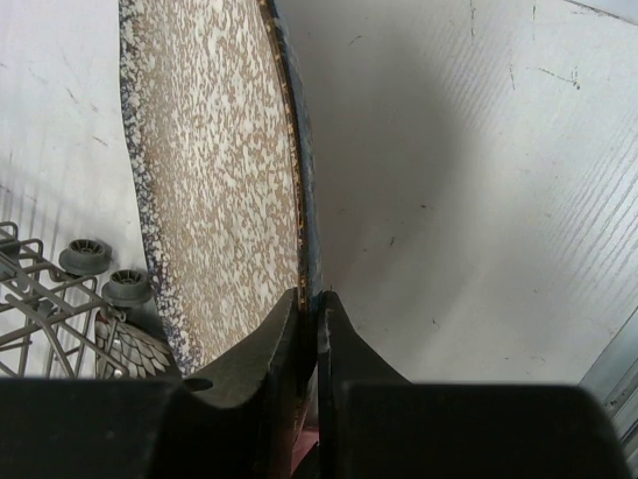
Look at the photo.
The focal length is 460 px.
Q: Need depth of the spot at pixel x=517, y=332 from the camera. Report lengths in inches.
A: 10.0
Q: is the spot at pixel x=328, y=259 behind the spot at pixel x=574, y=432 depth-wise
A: yes
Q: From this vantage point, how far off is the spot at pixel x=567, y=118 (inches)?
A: 8.8
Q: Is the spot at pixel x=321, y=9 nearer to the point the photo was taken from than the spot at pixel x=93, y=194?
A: yes
